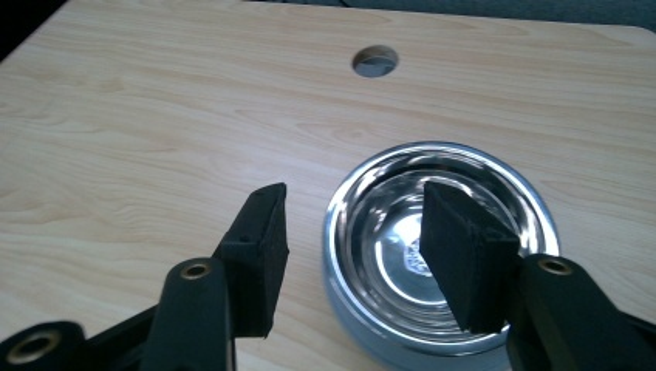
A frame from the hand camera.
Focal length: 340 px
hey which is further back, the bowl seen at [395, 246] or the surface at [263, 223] the bowl seen at [395, 246]
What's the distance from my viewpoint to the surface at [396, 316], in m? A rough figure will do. about 0.21 m
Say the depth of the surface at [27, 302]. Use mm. about 291 mm
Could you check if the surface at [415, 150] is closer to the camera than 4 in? nope
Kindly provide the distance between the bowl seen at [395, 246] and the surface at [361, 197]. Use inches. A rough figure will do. about 2 in
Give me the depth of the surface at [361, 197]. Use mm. about 236 mm
